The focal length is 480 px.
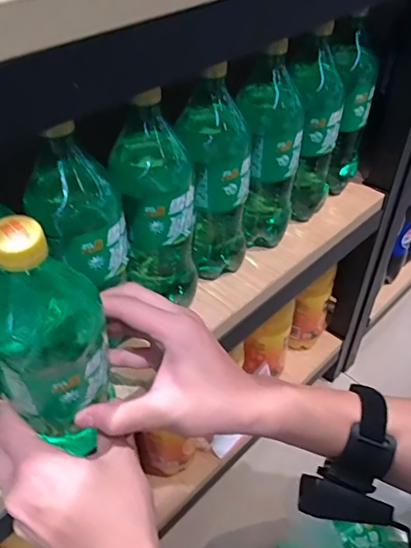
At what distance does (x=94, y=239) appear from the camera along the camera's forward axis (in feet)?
1.316

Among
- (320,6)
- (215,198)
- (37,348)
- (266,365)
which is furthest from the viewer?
(266,365)

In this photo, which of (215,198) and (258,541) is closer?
(215,198)

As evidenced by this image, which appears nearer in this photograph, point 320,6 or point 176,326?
point 176,326

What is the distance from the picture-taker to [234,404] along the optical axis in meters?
0.357

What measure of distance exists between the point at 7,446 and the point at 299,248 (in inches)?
16.77

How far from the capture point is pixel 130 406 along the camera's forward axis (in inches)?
13.56

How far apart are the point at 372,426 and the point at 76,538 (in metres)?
0.223

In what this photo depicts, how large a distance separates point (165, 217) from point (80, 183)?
0.268 feet

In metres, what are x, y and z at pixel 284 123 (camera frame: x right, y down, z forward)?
(0.086, -0.164, 0.524)

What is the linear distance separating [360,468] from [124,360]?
211mm

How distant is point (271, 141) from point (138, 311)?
0.858 feet

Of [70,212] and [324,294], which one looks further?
[324,294]

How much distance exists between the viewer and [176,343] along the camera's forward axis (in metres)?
0.359

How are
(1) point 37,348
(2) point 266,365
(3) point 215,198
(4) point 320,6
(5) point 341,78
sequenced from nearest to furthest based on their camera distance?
(1) point 37,348, (4) point 320,6, (3) point 215,198, (5) point 341,78, (2) point 266,365

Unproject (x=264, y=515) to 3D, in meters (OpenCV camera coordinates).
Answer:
(0.110, 0.453, 0.887)

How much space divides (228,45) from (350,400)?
0.286 metres

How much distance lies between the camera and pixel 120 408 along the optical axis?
0.343 m

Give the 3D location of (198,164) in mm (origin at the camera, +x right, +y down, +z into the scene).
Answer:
(-7, -106, 468)

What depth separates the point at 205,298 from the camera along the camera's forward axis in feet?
1.854

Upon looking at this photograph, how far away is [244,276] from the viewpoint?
594 millimetres

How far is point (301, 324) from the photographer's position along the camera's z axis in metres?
0.878

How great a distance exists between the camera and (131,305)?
0.365 m
